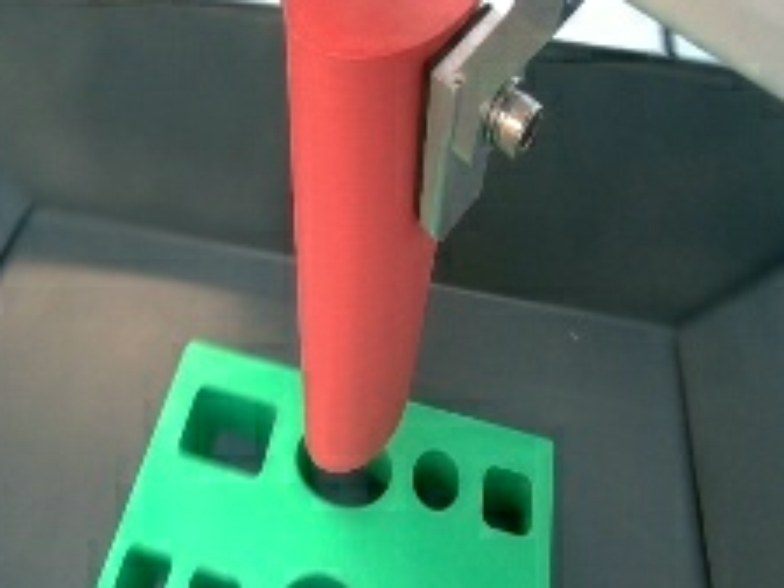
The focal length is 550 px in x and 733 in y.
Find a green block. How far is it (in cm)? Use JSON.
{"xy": [225, 519], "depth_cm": 30.0}
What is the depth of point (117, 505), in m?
0.354
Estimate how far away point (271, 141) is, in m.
0.400
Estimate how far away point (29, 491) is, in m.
0.360
